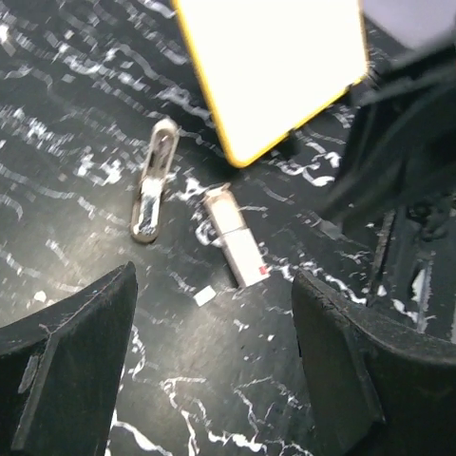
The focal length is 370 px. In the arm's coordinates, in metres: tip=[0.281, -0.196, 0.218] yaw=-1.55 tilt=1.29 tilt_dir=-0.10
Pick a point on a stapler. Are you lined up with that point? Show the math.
Stapler: pixel (154, 181)
Where the gripper would land, going straight down: (124, 334)
Offset right in the picture ≈ 0.010 m
Offset up in the picture ≈ 0.141 m
Picture right, in the arm's axes = (cos(yaw), sin(yaw)) = (cos(-1.55), sin(-1.55)) = (0.021, -1.000)
Picture up, in the arm's axes = (-sin(yaw), cos(yaw)) = (1.000, 0.021)
Move = offset right · picture right + offset up · picture up = 0.010 · (0.021, -1.000) + 0.141 · (1.000, 0.021) = (0.141, -0.007) m
Target = tip + move = (0.281, -0.196) + (0.141, -0.007) = (0.422, -0.203) m
Length of the move = √(0.141² + (-0.007)²) = 0.141 m
Lined up (within 0.02 m)? 0.141 ≥ 0.02, so no
